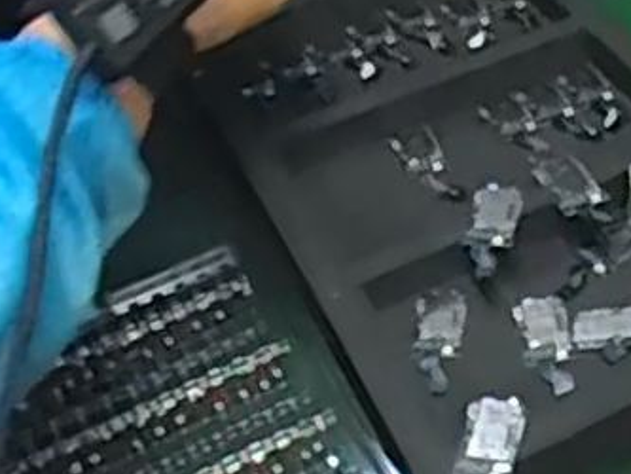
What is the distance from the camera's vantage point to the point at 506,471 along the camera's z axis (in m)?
0.444

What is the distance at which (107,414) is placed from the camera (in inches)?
21.60

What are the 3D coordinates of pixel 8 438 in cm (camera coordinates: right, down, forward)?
(-13.1, 8.8, 54.8)

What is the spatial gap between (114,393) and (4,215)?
15.1cm

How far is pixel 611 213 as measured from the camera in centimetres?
54.6

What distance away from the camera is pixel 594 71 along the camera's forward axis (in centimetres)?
63.8

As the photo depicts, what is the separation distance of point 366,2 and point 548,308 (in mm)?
278

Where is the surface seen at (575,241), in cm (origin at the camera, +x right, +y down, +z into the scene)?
(12.0, 0.2, 54.8)

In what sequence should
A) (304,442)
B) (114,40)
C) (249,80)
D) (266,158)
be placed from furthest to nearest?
1. (249,80)
2. (266,158)
3. (304,442)
4. (114,40)

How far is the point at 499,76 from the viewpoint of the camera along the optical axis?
636 millimetres

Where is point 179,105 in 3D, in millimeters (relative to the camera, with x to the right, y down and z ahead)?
(-72, -71, 679)

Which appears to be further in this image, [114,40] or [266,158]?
[266,158]

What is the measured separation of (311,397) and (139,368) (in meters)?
0.087

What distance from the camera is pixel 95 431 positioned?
54.2 centimetres

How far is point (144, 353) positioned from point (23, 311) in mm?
152

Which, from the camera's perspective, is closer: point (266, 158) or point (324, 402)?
point (324, 402)

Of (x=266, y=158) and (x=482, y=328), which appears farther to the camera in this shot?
(x=266, y=158)

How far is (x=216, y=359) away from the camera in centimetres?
55.9

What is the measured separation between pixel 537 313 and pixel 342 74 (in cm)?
23.0

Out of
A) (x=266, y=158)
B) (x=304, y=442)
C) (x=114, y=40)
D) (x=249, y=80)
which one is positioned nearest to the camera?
(x=114, y=40)

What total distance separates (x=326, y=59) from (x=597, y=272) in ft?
0.782

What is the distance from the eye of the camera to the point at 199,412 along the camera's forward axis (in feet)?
1.778

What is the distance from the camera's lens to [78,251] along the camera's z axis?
1.495ft
